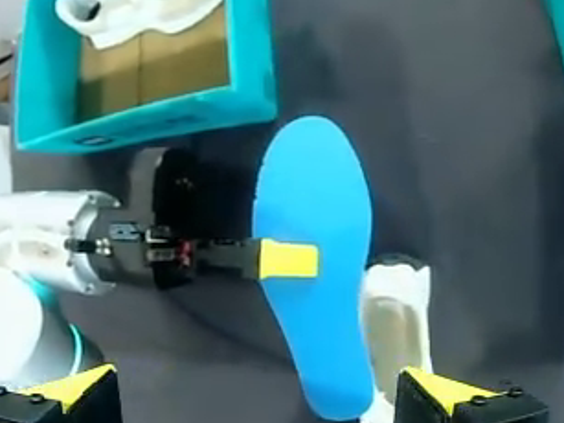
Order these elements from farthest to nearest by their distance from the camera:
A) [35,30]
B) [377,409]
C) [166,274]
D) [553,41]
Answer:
[35,30], [553,41], [377,409], [166,274]

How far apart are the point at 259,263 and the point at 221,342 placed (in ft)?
1.11

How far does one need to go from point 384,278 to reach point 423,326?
72 mm

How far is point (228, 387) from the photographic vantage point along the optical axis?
21.55 inches

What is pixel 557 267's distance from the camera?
16.16 inches

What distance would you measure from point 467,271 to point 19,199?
0.52 metres

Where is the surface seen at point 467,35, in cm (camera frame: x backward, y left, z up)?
(-43.3, -24.7, 23.4)

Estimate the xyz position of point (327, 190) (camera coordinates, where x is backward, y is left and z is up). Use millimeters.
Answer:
(-280, -33, 15)

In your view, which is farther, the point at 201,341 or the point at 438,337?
the point at 201,341

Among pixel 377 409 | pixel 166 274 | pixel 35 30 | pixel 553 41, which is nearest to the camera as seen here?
pixel 166 274

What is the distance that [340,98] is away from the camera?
1.590 feet

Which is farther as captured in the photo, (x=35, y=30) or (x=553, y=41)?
(x=35, y=30)

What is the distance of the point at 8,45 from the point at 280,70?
6.559 ft

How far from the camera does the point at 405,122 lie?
1.521 feet

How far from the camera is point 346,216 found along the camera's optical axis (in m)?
0.27

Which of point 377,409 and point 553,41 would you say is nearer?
point 377,409

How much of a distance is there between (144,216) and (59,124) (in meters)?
0.41

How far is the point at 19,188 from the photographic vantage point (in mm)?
667

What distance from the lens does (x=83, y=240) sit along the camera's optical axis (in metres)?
0.27

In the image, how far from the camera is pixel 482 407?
0.07 meters

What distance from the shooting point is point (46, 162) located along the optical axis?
638mm

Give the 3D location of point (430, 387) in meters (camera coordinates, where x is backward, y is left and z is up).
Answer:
(-0.088, -0.040, -0.045)

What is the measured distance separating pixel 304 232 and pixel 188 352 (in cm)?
38.7
